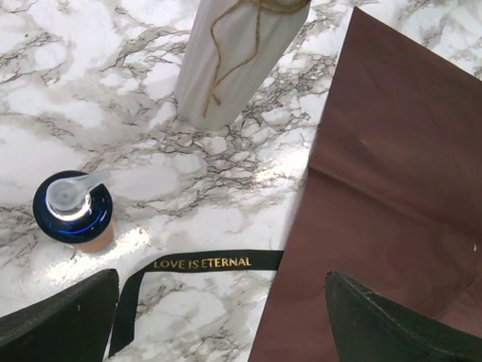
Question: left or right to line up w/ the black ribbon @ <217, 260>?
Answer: left

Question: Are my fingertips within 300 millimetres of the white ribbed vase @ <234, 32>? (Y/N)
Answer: Y

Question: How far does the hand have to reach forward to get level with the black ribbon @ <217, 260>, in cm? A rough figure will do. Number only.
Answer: 17

